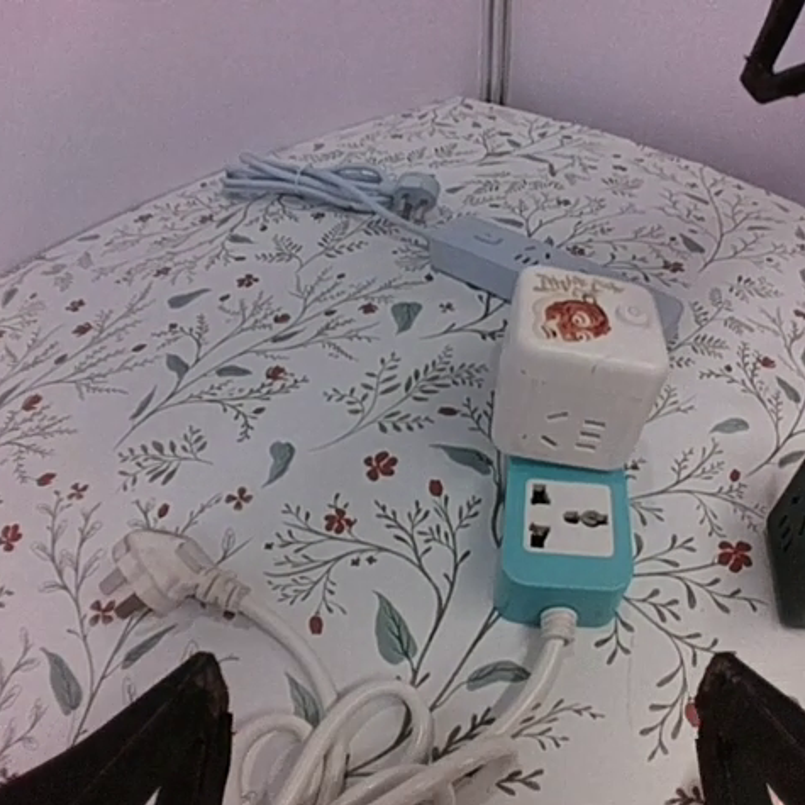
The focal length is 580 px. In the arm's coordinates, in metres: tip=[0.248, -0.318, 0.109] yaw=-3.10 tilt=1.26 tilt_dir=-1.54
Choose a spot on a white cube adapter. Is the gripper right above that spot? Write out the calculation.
White cube adapter: at (585, 360)
Where the gripper would land: (454, 781)
Offset right in the picture ~ 0.042 m
Offset up in the picture ~ 0.115 m
Picture right, in the arm's axes = (cos(yaw), sin(yaw)) = (cos(-3.10), sin(-3.10)) = (-0.999, -0.042)
Picture up, in the arm's axes = (-sin(yaw), cos(yaw)) = (0.042, -0.999)
Move = offset right * picture right + offset up * picture up = 0.042 * (-0.999, -0.042) + 0.115 * (0.042, -0.999) = (-0.037, -0.117) m
New position = tip + move = (0.248, -0.318) + (-0.037, -0.117) = (0.211, -0.435) m
Distance to move = sqrt((-0.037)**2 + (-0.117)**2) = 0.123 m
Lined up (within 0.02 m)? 0.123 >= 0.02, so no
